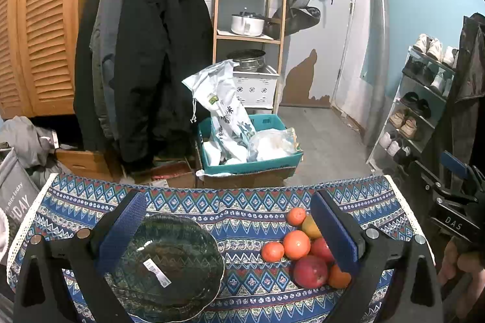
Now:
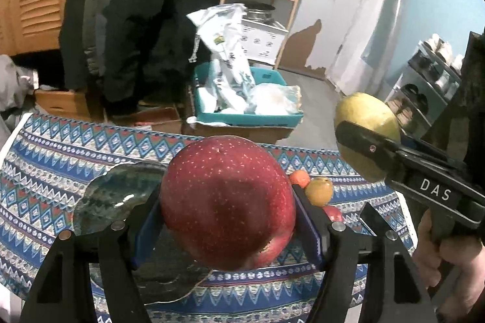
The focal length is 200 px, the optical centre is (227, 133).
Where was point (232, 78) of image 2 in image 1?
[232, 131]
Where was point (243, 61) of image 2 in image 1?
[242, 111]
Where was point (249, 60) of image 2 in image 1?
[247, 109]
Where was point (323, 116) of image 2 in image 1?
[332, 145]
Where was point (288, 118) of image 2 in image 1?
[288, 158]
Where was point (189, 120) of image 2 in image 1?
[197, 174]
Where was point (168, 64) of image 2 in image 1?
[174, 124]
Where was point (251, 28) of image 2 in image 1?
[245, 79]
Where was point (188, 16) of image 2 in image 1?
[183, 82]
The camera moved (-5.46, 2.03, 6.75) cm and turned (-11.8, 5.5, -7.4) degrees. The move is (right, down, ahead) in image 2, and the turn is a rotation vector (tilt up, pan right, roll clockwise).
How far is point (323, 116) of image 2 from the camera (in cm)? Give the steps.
In image 1: (332, 145)
Lens distortion: too large to triangulate
Depth ≈ 136.3 cm
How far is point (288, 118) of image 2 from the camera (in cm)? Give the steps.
In image 1: (288, 158)
Lens distortion: small
Corrected for the turn = (288, 158) rotated by (11.8, -5.5, 7.4) degrees = (266, 123)
Parallax in x = 266 − 288 = -22 px
Pixels from centre = 266 − 227 = 39 px
Depth = (focal length × move right − pixels from centre × move ahead) / parallax = (200 × (-5.46) − 39 × 6.75) / (-22) = (-1092 − 263.25) / (-22) = -1355.25 / (-22) = 61.6 cm
